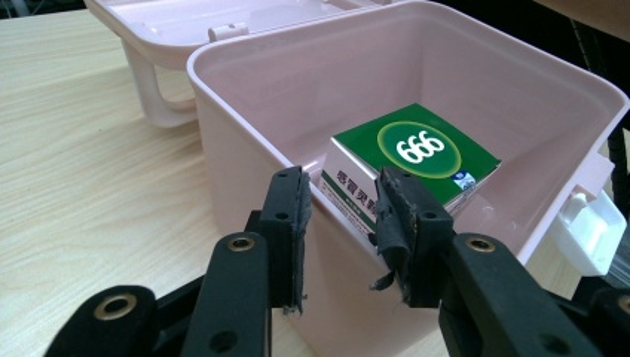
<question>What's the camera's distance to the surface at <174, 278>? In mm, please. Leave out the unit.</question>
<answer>207</answer>
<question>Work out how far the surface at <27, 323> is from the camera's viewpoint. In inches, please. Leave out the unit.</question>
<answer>7.0</answer>
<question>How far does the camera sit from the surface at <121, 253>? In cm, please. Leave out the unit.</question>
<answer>21.2</answer>
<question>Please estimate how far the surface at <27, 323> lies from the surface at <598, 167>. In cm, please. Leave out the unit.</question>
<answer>30.0</answer>
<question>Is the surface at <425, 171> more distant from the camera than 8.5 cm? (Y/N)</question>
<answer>Y</answer>
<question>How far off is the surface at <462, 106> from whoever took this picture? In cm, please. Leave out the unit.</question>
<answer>27.0</answer>
